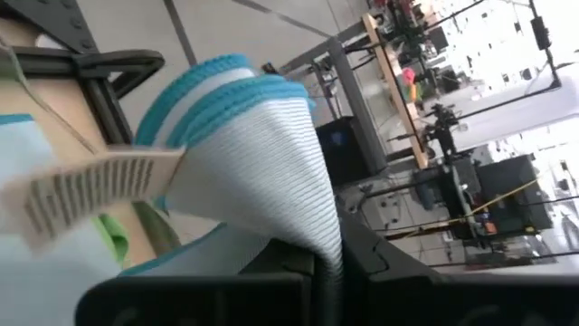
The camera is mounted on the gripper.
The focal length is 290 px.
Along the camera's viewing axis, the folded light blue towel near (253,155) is 0.078 metres out.
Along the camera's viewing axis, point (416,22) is 2.439 metres out.
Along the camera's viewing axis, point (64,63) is 0.268 metres out.
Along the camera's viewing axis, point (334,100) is 2.597 metres out.
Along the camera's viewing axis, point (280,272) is 0.059 metres out.
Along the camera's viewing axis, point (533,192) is 2.089 metres out.
